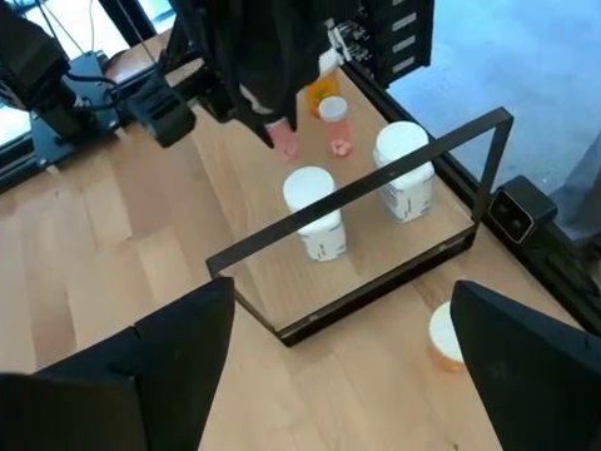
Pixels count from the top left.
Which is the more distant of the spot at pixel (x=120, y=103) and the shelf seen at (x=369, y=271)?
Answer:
the spot at pixel (x=120, y=103)
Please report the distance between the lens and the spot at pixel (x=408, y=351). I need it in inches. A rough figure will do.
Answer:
around 14 inches
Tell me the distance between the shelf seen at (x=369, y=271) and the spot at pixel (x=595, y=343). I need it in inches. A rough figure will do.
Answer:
around 11 inches
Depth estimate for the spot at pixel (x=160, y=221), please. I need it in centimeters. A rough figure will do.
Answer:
around 49 centimeters
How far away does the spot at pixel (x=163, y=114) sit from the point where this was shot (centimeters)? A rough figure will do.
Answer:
around 28 centimeters
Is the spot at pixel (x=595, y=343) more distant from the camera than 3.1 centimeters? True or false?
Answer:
true
